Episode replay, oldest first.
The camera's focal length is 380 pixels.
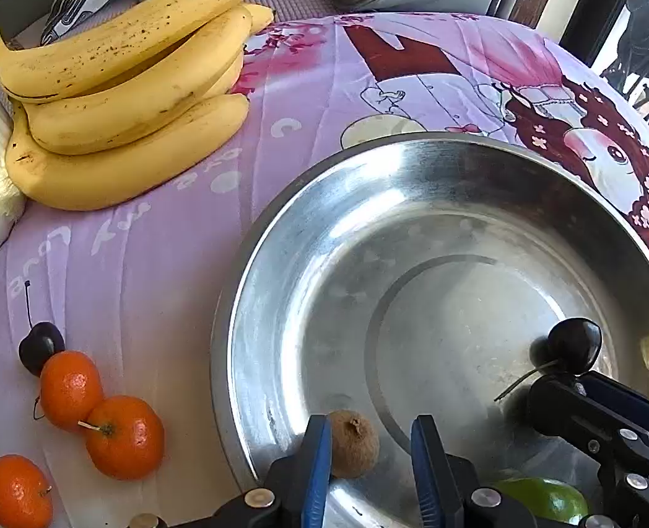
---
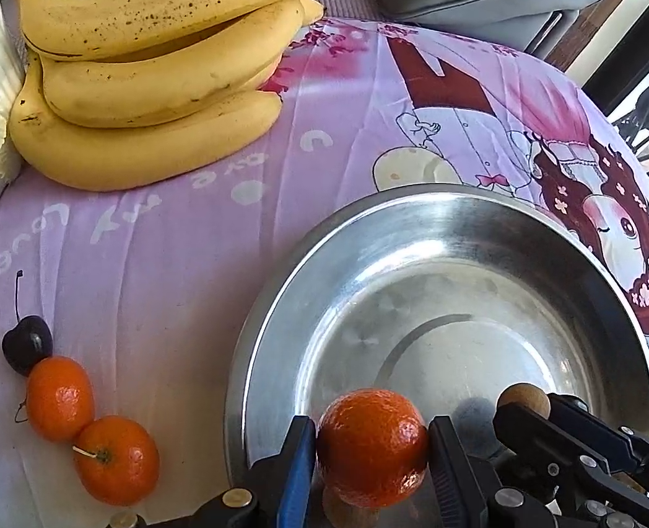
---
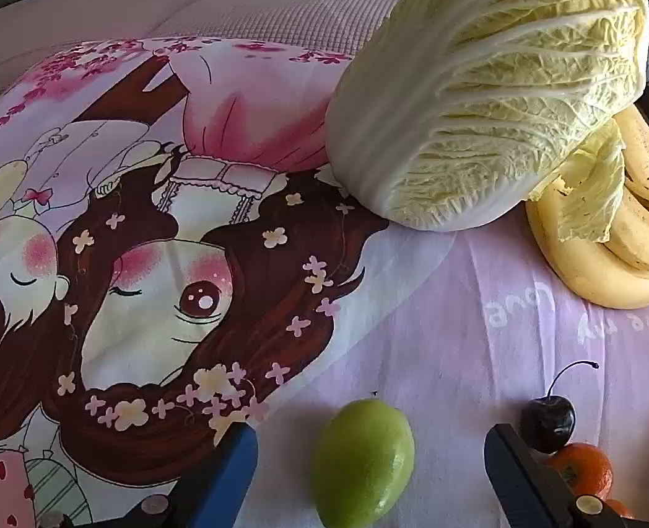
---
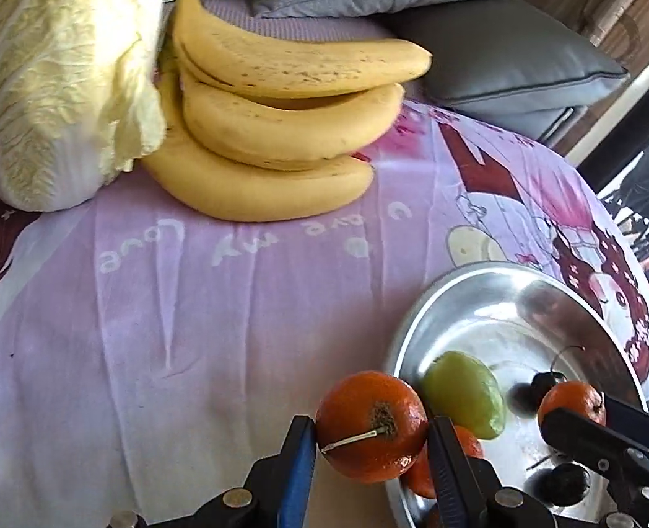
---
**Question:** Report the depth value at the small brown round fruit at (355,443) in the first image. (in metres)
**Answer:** 0.128 m

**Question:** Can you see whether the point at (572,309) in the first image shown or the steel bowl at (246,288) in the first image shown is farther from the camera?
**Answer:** the point at (572,309) in the first image shown

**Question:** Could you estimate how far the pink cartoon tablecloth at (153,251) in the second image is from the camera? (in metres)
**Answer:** 0.179 m

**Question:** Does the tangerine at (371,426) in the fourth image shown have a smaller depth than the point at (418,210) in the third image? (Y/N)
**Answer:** Y

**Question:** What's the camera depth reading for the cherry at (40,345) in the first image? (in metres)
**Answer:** 0.148 m

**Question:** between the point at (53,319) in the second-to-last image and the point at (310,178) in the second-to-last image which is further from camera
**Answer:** the point at (310,178) in the second-to-last image

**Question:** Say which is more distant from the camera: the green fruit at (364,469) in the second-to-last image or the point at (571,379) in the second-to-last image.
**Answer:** the point at (571,379) in the second-to-last image

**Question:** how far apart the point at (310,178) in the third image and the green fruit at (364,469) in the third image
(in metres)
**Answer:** 0.165 m

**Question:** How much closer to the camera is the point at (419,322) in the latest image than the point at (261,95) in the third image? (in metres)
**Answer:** 0.081 m

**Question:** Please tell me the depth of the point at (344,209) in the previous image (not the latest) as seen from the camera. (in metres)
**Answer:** 0.212 m

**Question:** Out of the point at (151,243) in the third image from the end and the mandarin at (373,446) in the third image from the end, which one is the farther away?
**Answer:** the point at (151,243) in the third image from the end

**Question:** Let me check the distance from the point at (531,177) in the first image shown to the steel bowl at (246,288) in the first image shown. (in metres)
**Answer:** 0.164 m

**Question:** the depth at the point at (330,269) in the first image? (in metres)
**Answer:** 0.184 m

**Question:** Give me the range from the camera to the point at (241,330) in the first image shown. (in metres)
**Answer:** 0.143 m

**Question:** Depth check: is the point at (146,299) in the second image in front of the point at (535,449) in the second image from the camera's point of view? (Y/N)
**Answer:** N

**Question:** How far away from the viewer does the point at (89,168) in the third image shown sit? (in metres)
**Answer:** 0.206 m

